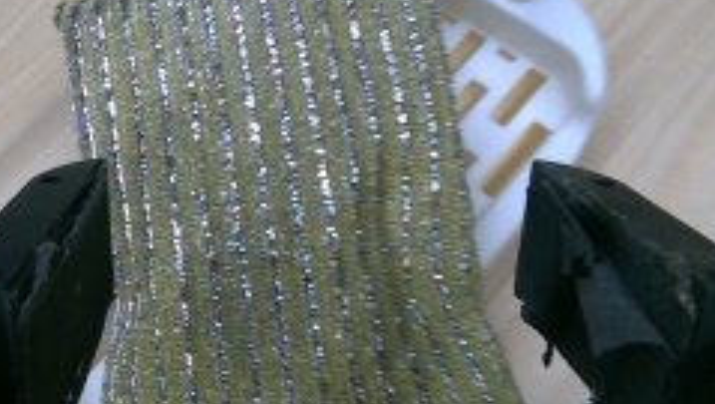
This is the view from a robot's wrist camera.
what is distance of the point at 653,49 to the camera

17.9 cm

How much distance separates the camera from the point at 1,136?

18.5 cm

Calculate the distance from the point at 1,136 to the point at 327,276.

11.9 cm

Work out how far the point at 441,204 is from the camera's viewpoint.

14.3 cm

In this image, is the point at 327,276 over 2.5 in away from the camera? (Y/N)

Y

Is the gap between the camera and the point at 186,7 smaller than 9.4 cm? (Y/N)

N

